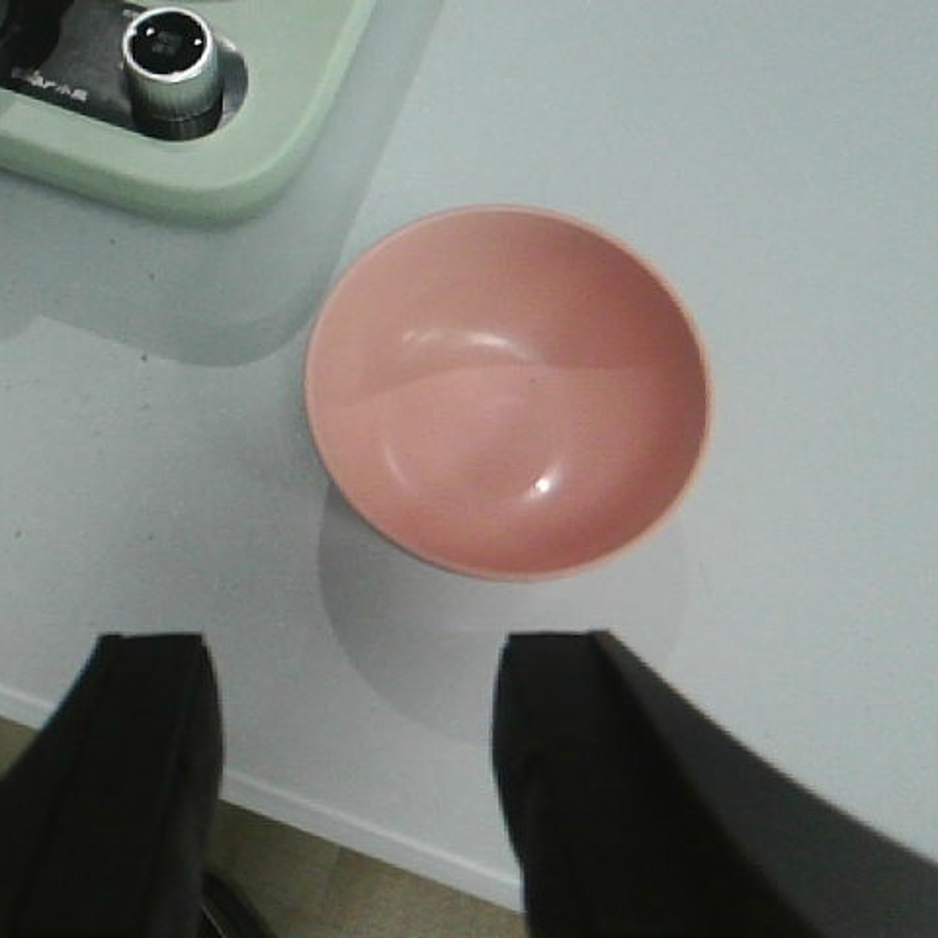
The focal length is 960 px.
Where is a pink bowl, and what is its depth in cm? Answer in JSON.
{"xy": [507, 376], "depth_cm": 36.6}
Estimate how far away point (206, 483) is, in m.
0.366
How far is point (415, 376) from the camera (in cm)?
36.2
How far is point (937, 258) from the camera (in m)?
0.399
